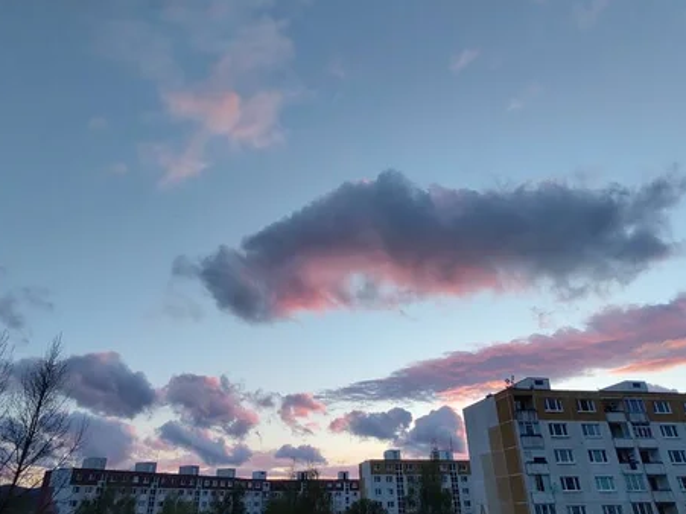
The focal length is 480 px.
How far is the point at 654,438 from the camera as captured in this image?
1897 inches

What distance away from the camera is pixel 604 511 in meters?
43.5

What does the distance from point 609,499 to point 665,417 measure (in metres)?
11.6

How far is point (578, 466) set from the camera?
1784 inches

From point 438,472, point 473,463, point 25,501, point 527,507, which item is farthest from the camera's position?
point 438,472

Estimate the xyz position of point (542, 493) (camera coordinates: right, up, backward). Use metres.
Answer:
(17.85, -21.36, -43.30)

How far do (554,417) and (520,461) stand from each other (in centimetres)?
577

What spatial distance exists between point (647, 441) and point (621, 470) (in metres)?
4.62

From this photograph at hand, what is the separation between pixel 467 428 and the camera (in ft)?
177

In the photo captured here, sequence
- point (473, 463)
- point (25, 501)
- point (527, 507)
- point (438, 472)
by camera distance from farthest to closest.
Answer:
point (438, 472) > point (473, 463) > point (527, 507) > point (25, 501)

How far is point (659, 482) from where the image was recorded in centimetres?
4640

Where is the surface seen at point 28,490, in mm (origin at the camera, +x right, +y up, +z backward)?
(-12063, -8990, -17995)

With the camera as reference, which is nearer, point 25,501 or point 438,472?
point 25,501

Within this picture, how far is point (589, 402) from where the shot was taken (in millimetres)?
48750

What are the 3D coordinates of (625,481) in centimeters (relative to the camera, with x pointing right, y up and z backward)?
(2641, -2112, -4533)

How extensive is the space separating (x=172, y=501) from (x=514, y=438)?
36.5 m

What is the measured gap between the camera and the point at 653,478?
46.5 m

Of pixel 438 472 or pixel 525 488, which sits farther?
pixel 438 472

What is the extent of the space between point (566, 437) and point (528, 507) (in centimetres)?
789

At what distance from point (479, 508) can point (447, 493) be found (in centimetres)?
2747

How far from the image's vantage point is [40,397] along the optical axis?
19878 mm

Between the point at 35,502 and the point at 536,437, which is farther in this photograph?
the point at 536,437

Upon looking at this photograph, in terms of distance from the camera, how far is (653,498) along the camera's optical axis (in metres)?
45.0
